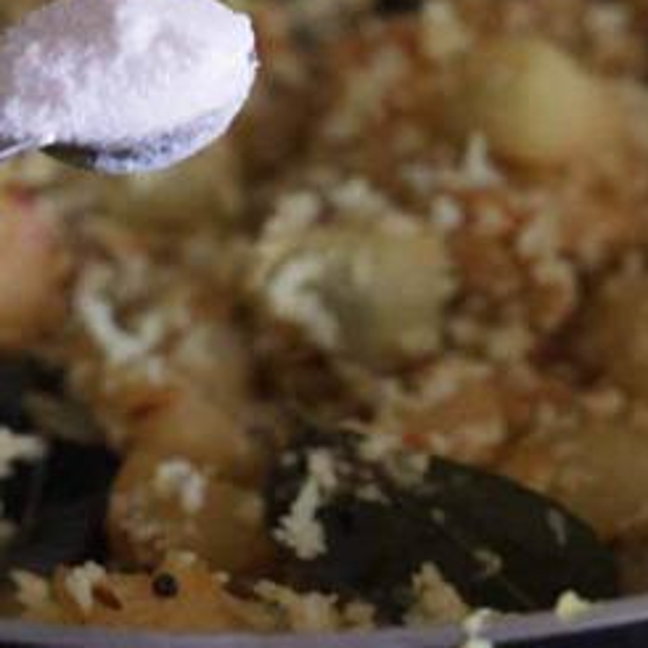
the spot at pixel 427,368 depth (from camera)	15 inches
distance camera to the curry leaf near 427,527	14 inches
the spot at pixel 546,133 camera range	15 inches
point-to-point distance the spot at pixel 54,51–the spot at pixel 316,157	3 inches
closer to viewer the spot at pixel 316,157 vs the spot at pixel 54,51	the spot at pixel 54,51
